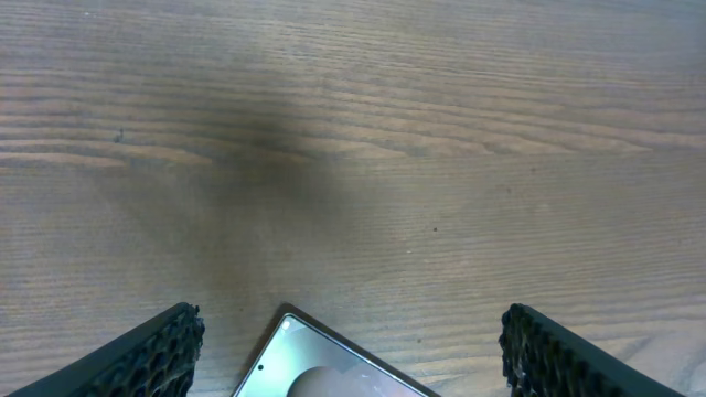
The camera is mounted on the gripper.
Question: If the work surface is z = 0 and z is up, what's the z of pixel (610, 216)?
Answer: 0.0 inches

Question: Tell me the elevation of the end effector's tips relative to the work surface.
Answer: 6.8 inches

